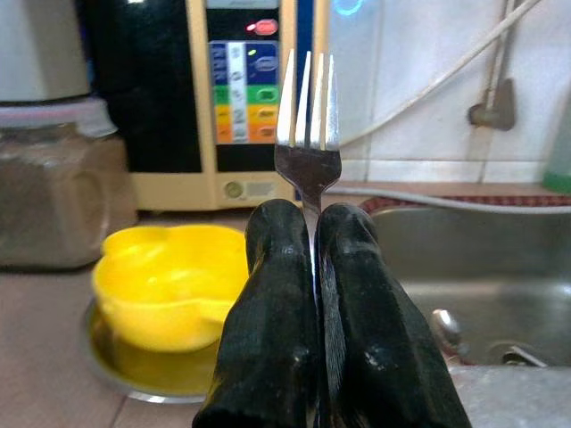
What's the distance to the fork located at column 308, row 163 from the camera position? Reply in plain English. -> The distance from the camera to the fork located at column 308, row 163 is 123 millimeters.
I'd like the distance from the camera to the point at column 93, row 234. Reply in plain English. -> The range from the camera to the point at column 93, row 234 is 318 millimeters.
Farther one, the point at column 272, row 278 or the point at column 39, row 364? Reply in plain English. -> Between the point at column 272, row 278 and the point at column 39, row 364, the greater distance from the camera belongs to the point at column 39, row 364.
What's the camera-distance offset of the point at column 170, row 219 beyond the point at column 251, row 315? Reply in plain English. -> The camera's distance to the point at column 170, row 219 is greater than its distance to the point at column 251, row 315 by 358 millimeters.
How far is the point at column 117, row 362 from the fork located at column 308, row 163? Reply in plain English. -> The estimated distance from the fork located at column 308, row 163 to the point at column 117, row 362 is 180 millimeters.
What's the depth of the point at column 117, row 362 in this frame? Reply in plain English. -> The point at column 117, row 362 sits 216 millimeters from the camera.
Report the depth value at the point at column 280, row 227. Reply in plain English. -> The point at column 280, row 227 sits 93 millimeters from the camera.
